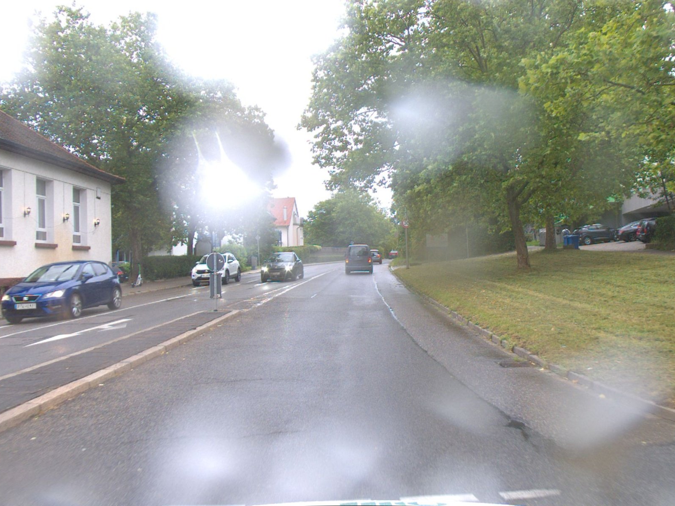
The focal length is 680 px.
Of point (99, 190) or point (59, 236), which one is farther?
point (99, 190)

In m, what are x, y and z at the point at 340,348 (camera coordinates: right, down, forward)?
(0.05, 1.42, 10.63)

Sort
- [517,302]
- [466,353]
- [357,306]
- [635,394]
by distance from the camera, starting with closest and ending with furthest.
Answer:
[635,394], [466,353], [517,302], [357,306]

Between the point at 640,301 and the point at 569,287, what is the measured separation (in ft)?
13.2

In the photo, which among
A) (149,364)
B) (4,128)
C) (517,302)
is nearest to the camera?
(149,364)

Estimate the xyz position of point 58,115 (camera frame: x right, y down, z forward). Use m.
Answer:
(-13.34, -6.28, 33.03)

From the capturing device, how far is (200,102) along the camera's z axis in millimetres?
35714

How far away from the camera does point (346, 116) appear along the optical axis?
25.3m

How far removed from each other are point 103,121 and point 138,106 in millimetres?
2559

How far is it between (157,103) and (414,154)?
46.7ft

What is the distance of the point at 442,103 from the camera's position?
23.2 m

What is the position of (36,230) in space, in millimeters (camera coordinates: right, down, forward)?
(-11236, -802, 25844)

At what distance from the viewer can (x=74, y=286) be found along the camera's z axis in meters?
18.0

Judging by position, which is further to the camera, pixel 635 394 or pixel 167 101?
pixel 167 101

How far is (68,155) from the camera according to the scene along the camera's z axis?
31.6 metres

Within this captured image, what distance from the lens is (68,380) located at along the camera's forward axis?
7530mm

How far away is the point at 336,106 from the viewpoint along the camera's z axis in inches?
1123

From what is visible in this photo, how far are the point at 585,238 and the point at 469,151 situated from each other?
124ft

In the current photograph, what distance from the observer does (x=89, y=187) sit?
3040 cm

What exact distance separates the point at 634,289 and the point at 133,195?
87.9 feet

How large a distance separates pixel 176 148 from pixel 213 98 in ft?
10.2

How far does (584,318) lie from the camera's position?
12.4 meters

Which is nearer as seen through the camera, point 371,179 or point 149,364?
point 149,364
